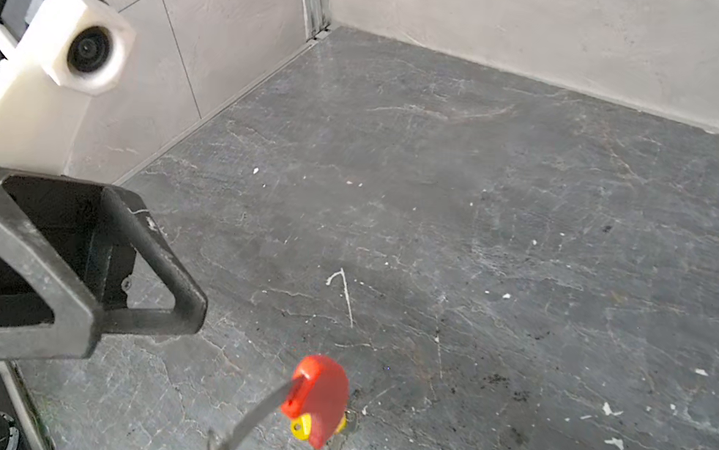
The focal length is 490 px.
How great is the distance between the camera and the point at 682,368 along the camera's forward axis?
0.47 metres

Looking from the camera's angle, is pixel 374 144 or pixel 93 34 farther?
pixel 374 144

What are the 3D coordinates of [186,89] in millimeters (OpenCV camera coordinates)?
(-291, -215, 785)

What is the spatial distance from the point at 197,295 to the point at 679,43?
627 mm

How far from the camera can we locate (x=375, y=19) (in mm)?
870

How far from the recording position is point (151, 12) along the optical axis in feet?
2.26

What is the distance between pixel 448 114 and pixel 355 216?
7.96 inches

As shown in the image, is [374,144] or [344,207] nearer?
[344,207]

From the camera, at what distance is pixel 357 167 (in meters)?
0.65

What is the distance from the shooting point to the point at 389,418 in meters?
0.44

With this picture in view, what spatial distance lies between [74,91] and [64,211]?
49 millimetres

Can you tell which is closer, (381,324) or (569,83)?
(381,324)

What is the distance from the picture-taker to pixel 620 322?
0.50 metres

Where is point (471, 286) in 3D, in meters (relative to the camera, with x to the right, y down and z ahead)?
(0.100, 0.056, 0.526)

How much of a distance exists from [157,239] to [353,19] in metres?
0.79

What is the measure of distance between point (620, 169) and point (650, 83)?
0.13 metres

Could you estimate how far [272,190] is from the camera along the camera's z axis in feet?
2.09

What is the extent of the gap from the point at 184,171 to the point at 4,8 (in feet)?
1.71

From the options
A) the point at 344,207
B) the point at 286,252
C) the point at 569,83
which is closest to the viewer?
the point at 286,252

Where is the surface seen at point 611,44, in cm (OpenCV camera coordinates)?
(27.4, -19.5, 67.7)

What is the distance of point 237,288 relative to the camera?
1.757 feet

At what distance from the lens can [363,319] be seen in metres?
0.51

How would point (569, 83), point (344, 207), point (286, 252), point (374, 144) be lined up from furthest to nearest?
point (569, 83), point (374, 144), point (344, 207), point (286, 252)
